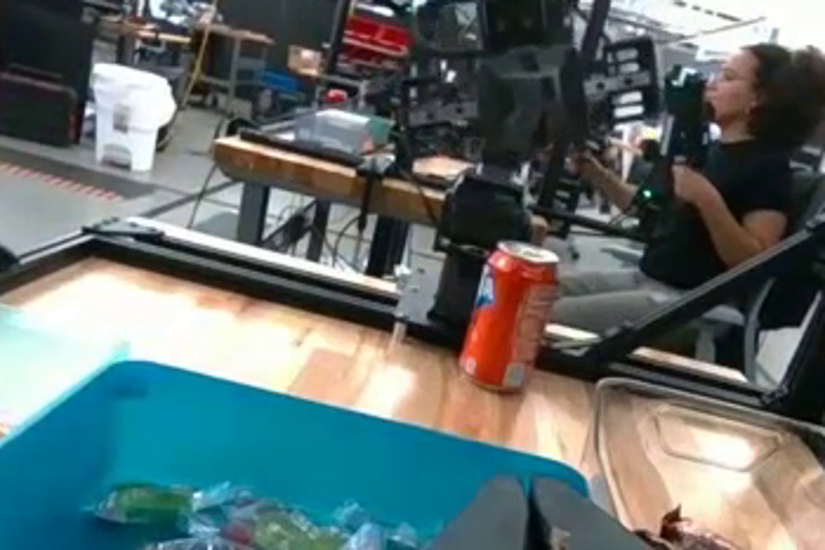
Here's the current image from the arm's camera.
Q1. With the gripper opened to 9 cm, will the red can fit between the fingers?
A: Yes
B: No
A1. A

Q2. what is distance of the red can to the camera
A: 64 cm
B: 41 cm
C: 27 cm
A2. A

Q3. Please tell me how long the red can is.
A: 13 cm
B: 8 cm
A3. A

